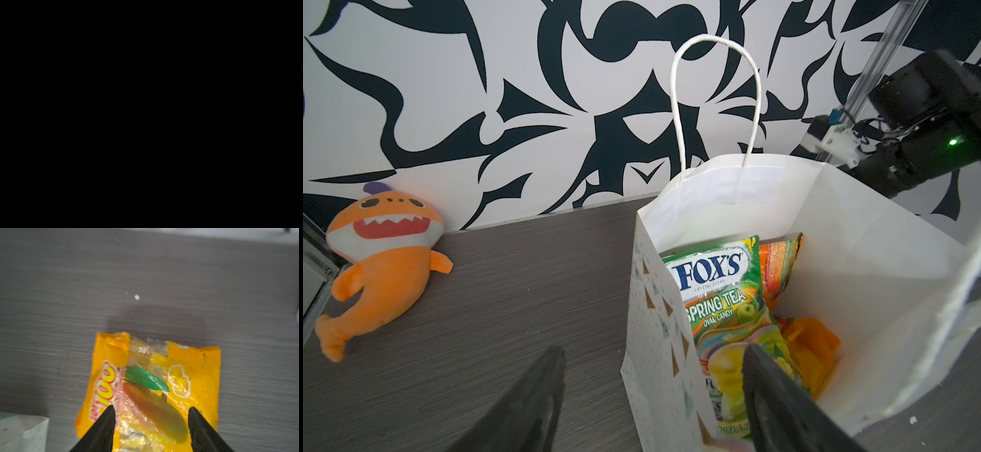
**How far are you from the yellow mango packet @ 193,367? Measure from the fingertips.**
approx 69 mm

